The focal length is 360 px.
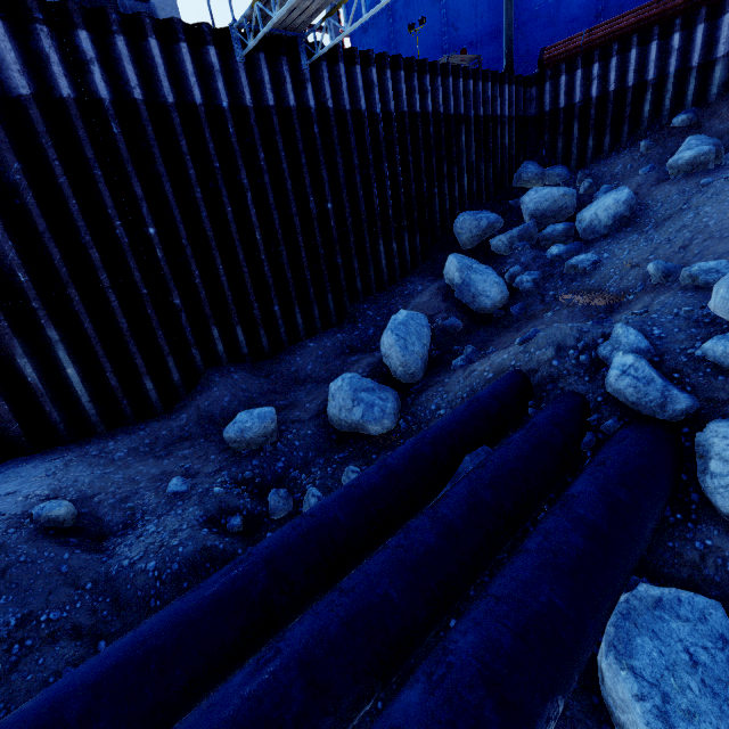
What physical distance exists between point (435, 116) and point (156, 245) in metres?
8.65

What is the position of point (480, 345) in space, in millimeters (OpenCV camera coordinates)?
(2481, -403, 7820)

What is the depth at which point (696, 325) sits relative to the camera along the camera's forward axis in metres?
4.53

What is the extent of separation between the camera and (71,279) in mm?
6043

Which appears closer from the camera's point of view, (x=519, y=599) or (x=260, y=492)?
(x=519, y=599)

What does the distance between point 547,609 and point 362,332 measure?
7426 mm

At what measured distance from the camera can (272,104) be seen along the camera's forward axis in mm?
7531

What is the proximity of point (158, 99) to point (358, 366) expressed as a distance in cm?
600

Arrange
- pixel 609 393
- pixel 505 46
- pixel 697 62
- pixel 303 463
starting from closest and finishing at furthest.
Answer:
pixel 609 393, pixel 303 463, pixel 697 62, pixel 505 46

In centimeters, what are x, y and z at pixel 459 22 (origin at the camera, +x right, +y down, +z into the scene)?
(514, -1849, 1969)

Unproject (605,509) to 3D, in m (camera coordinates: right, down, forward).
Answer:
(1.92, 1.16, 2.90)

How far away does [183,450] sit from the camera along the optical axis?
6.39 m

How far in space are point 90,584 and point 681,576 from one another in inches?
236

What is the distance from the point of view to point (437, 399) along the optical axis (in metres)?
6.30

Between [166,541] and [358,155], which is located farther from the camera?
[358,155]

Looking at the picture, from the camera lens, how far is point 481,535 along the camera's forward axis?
300 centimetres

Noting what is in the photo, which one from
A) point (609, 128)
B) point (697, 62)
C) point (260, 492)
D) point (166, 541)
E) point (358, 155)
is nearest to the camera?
point (166, 541)

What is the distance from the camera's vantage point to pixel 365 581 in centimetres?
265

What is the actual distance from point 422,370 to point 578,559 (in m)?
4.79

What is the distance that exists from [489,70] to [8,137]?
12.5m

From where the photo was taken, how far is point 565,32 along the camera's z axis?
54.1 ft

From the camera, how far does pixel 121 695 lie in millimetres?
2273
